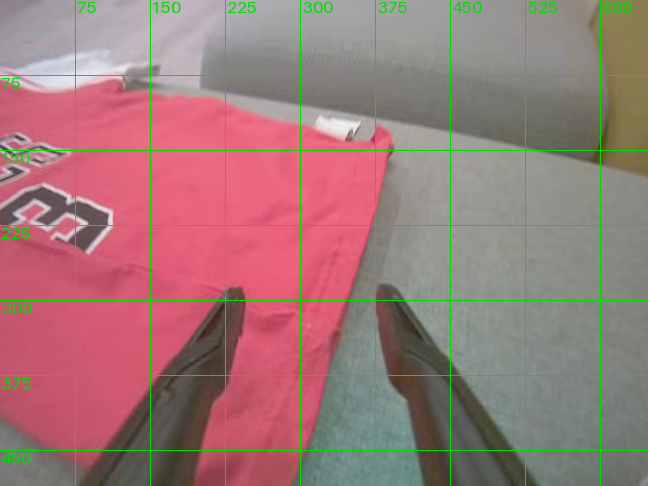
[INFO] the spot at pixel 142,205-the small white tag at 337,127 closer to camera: The spot at pixel 142,205.
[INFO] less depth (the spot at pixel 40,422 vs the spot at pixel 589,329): The spot at pixel 40,422.
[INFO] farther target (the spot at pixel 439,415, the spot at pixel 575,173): The spot at pixel 575,173.
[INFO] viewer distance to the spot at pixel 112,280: 15.4 cm.
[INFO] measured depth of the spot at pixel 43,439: 11.1 cm.
